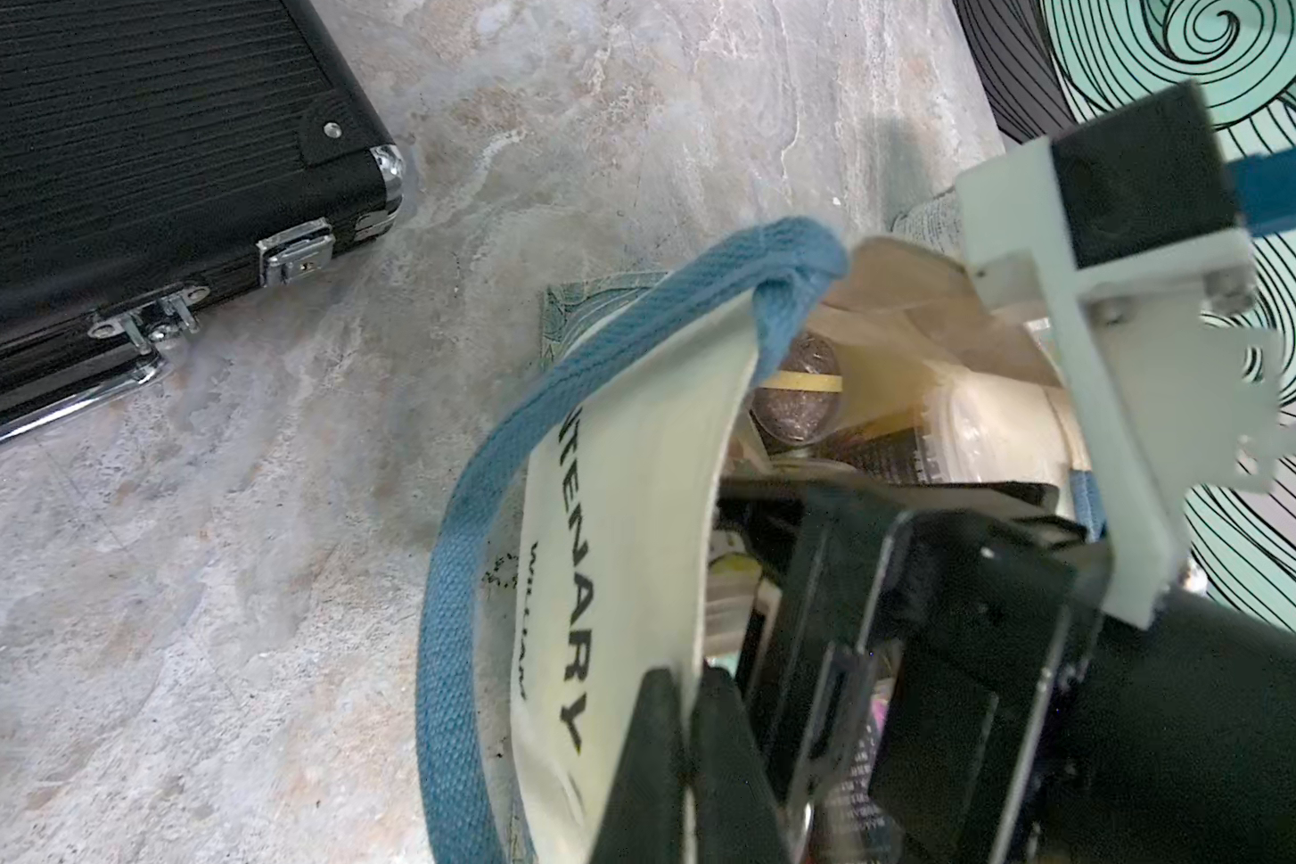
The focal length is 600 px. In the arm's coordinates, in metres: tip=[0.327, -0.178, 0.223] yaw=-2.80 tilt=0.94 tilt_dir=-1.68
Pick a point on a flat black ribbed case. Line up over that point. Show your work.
Flat black ribbed case: pixel (69, 78)
Where the gripper would land: (630, 673)
Error right in the picture ≈ -0.149 m
Error up in the picture ≈ 0.164 m
Picture right, in the arm's axes = (cos(yaw), sin(yaw)) = (cos(-2.80), sin(-2.80)) = (-0.942, -0.335)
Picture up, in the arm's axes = (-sin(yaw), cos(yaw)) = (0.335, -0.942)
Move = error right × picture right + error up × picture up = -0.149 × (-0.942, -0.335) + 0.164 × (0.335, -0.942) = (0.195, -0.105) m
Goal = tip + move = (0.327, -0.178) + (0.195, -0.105) = (0.522, -0.283) m
Length of the move = √(0.195² + (-0.105)²) = 0.221 m
Lined up already (within 0.02 m)? 0.221 ≥ 0.02, so no
